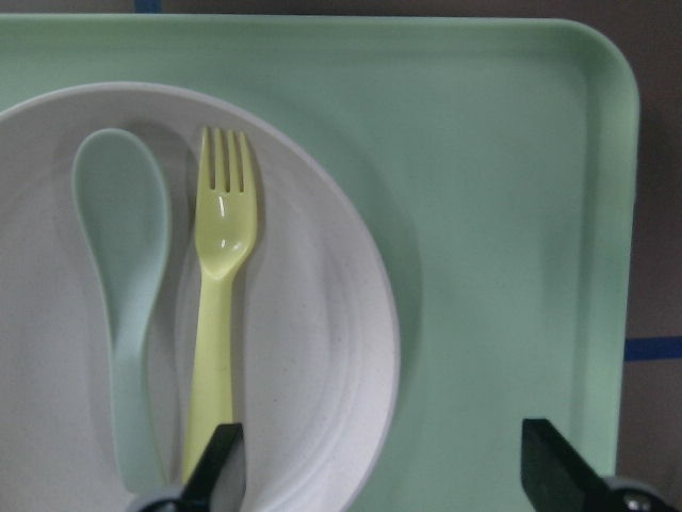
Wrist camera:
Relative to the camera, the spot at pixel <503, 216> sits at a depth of 0.207 m.
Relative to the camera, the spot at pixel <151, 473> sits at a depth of 0.207 m.
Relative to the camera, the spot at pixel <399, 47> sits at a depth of 0.199 m.
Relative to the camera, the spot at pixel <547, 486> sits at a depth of 0.129 m.
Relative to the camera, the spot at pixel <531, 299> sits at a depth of 0.211 m.
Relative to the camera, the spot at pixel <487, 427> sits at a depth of 0.216 m.
